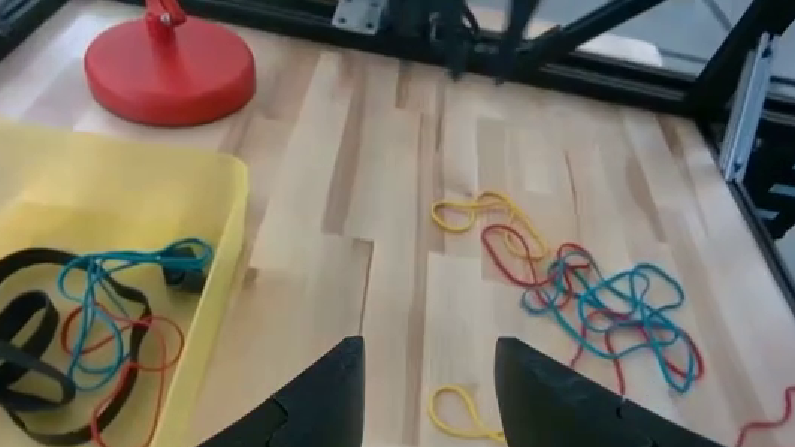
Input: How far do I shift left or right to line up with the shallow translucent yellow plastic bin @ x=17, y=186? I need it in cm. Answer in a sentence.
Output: My estimate is 27.3 centimeters left.
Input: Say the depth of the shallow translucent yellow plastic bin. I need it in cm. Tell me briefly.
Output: Approximately 33.8 centimeters.
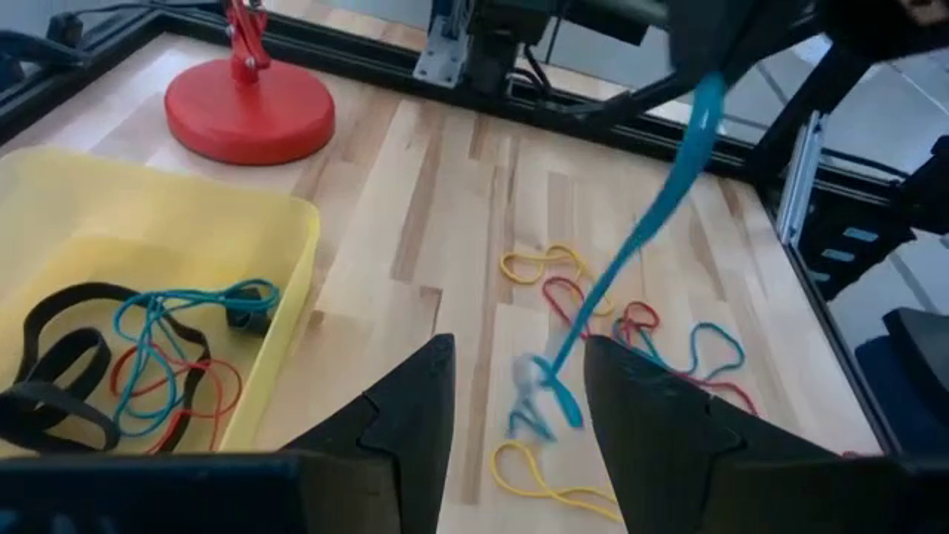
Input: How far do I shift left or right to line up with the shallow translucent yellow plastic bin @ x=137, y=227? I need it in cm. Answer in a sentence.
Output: My estimate is 25.5 centimeters left.
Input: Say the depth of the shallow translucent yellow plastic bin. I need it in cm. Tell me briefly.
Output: Approximately 33.9 centimeters.
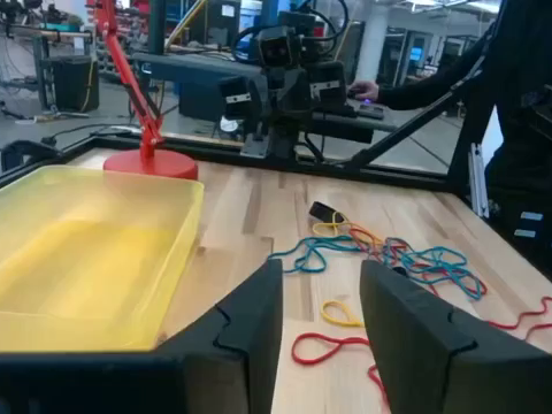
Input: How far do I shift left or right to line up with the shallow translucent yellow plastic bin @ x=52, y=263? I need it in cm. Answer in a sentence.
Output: My estimate is 20.3 centimeters left.
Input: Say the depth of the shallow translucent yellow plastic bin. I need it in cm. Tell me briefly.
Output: Approximately 29.9 centimeters.
